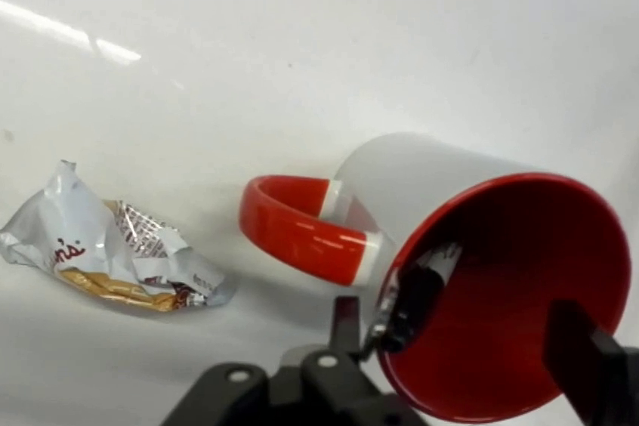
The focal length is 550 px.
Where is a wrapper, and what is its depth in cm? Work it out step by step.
Position in the image: (91, 240)
Endpoints: (25, 202), (187, 307)
Apparent size = sqrt((187 - 25)^2 + (307 - 202)^2) = 193 px
True size: about 7.2 cm
Distance from the camera = focal length * true size / apparent size = 550 * 7.2 / 193 = 20.5 cm
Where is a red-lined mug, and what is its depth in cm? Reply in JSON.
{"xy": [419, 192], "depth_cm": 17.6}
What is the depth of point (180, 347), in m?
0.276
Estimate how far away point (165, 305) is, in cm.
23.2
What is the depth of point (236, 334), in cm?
28.1
